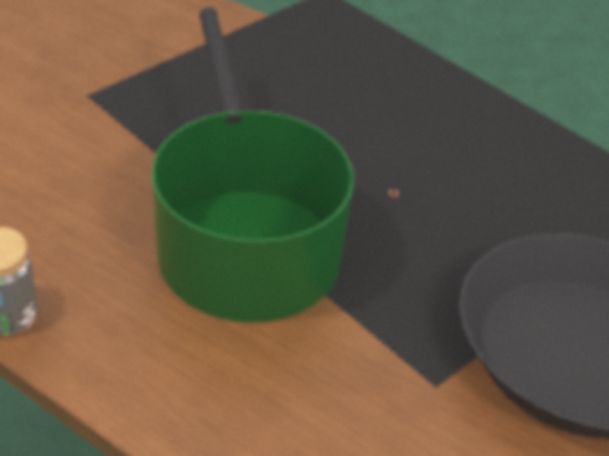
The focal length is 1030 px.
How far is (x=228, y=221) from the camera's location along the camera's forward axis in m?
1.132

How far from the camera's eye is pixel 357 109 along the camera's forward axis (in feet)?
4.273

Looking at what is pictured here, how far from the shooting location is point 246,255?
3.169 ft

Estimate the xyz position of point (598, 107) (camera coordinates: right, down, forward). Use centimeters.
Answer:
(74.7, -31.1, 273.9)

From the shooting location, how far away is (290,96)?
4.313 feet

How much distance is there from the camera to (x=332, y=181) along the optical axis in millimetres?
1094

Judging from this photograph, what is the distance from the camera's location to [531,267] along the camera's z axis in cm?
109.6

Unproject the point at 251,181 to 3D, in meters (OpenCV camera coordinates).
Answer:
(-0.060, -0.052, 1.159)

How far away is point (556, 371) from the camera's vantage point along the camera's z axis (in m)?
1.017

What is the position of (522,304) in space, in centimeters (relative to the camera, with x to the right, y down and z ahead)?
(21.5, 7.5, 107.7)

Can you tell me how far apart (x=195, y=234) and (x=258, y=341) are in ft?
0.423

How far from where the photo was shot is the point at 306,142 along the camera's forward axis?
3.609 ft

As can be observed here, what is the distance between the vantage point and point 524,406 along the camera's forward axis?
967 mm
